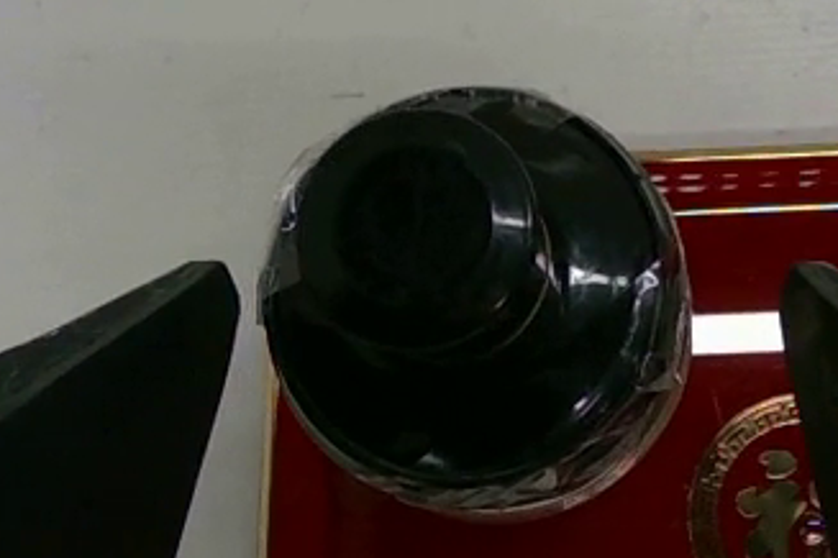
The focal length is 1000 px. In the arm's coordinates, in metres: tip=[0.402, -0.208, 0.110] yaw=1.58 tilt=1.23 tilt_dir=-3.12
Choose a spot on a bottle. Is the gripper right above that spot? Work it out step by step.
Bottle: at (477, 290)
Where the gripper would land: (502, 286)
Gap right in the picture: about 0.001 m
Gap up in the picture: about -0.012 m
Picture right, in the arm's axes = (cos(yaw), sin(yaw)) = (cos(1.58), sin(1.58)) = (-0.009, 1.000)
Picture up, in the arm's axes = (-sin(yaw), cos(yaw)) = (-1.000, -0.009)
Move = gap right * picture right + gap up * picture up = 0.001 * (-0.009, 1.000) + (-0.012) * (-1.000, -0.009) = (0.012, 0.001) m
Goal = tip + move = (0.402, -0.208) + (0.012, 0.001) = (0.414, -0.207) m
Distance to move = sqrt(0.012^2 + 0.001^2) = 0.012 m
Lined up (within 0.02 m)? 0.012 < 0.02, so yes
